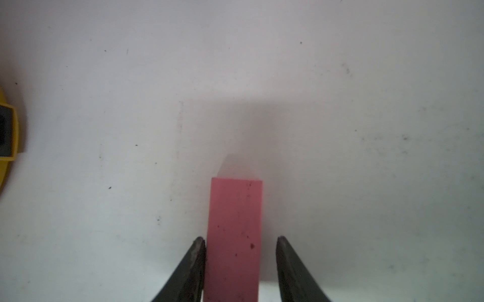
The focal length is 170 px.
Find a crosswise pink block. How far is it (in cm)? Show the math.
Location: (232, 263)
Endpoints: (206, 239), (260, 242)
Apparent size = √((260 − 206)² + (242 − 239)²) = 54 px
True size ≈ 2.7 cm
Distance = focal length × true size / apparent size = 170 × 2.7 / 54 = 8.5 cm
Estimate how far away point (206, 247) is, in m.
0.086
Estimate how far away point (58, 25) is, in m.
0.121
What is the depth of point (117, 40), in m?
0.118
